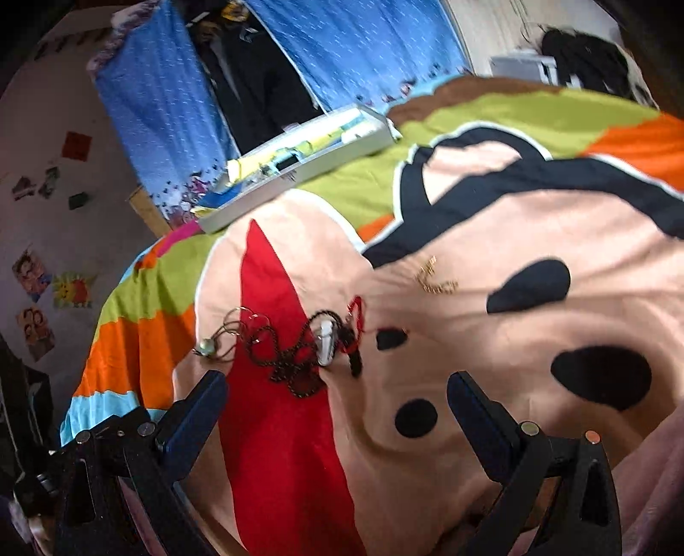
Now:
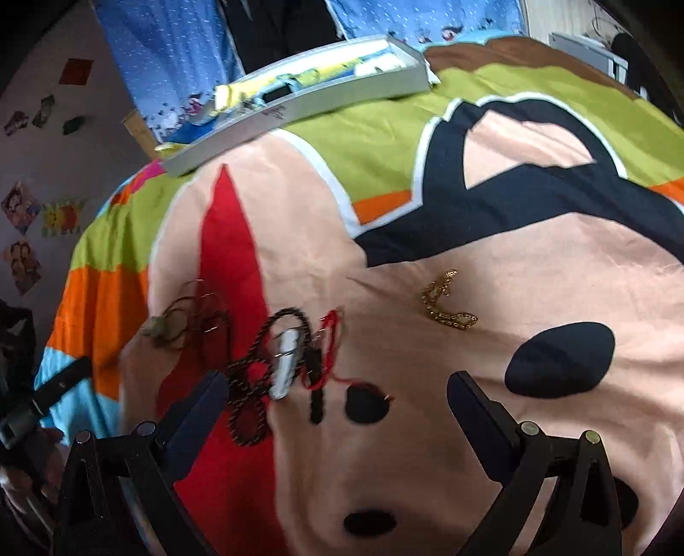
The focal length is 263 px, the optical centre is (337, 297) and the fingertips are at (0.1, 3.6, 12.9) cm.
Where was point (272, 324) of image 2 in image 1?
[310, 323]
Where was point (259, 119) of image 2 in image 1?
[278, 183]
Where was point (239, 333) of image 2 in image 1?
[284, 336]
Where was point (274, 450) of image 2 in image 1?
[328, 394]
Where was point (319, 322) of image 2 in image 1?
[347, 310]
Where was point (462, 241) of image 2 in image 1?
[434, 236]
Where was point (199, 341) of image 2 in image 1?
[248, 351]
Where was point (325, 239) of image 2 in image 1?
[340, 259]
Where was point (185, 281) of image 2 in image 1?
[230, 310]
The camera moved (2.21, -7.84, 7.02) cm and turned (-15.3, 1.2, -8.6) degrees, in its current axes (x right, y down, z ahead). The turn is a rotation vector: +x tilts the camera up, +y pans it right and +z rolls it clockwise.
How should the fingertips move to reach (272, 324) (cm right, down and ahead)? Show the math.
Match in image 1: (310, 323)
Lens distortion: small
Corrected for the turn = (310, 323) rotated by (15.3, -1.2, 8.6) degrees = (306, 248)
Parallax in y = 248 - 324 = -76 px
Pixels from centre = 248 - 297 = -49 px
Depth = (focal length * move down - pixels from centre * move ahead) / parallax = (263 * (-7.84) - (-49) * 7.02) / (-76) = (-2061.92 - (-343.98)) / (-76) = -1717.94 / (-76) = 22.6 cm
Right of the camera = (x - centre x) * depth / focal length = (272 - 337) * 22.6 / 263 = -5.6 cm
Down from the camera = (y - centre y) * depth / focal length = (324 - 297) * 22.6 / 263 = 2.3 cm
Offset = (right, down, depth) - fingertips = (-5.6, 2.3, 22.6) - (0.1, 3.6, 12.9) = (-5.7, -1.3, 9.7) cm
Between the fingers? no
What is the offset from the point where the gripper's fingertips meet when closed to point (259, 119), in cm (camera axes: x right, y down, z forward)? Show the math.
Match in image 1: (278, 183)
Lens distortion: too large to triangulate
Depth by eye ~ 22.8 cm
Right of the camera ~ -8.4 cm
Down from the camera ~ -19.2 cm
Offset = (right, down, depth) - fingertips = (-8.4, -19.2, 22.8) - (0.1, 3.6, 12.9) = (-8.5, -22.8, 9.9) cm
Between the fingers? no
